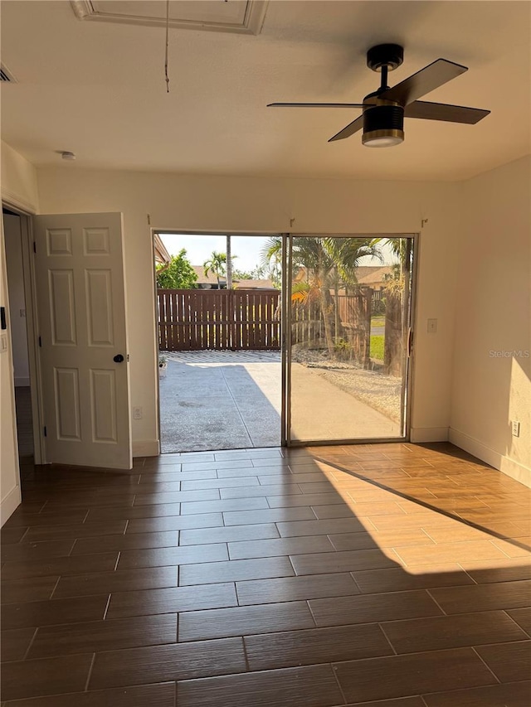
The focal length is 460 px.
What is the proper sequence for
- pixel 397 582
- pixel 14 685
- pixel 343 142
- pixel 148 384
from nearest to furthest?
pixel 14 685 → pixel 397 582 → pixel 343 142 → pixel 148 384

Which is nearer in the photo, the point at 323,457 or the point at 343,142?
the point at 343,142

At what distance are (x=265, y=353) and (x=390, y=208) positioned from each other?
6.52 meters

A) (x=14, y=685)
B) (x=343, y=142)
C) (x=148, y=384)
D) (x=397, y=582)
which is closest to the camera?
(x=14, y=685)

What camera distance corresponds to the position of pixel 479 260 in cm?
403

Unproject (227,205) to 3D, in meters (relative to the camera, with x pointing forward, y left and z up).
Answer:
(4.00, 0.33, 1.28)

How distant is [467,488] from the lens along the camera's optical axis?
136 inches

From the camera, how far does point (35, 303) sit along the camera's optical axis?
3742mm

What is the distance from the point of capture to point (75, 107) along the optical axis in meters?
2.48

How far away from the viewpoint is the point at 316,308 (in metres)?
4.30

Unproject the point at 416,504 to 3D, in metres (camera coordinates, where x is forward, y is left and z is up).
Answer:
(3.19, -1.04, -1.05)

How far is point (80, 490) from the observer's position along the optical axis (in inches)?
135

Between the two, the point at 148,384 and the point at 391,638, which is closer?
the point at 391,638

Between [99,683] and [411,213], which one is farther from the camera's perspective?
[411,213]

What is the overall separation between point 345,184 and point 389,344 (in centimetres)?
155

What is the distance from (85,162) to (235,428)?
9.51 ft

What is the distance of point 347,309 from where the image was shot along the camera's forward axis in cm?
434

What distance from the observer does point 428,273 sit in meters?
4.34

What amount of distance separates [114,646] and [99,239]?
2.78 meters

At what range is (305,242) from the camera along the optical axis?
13.8 feet

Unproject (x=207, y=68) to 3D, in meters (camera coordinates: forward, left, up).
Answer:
(2.03, 0.26, 1.26)

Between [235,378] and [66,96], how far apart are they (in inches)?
226

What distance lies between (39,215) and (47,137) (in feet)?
2.68
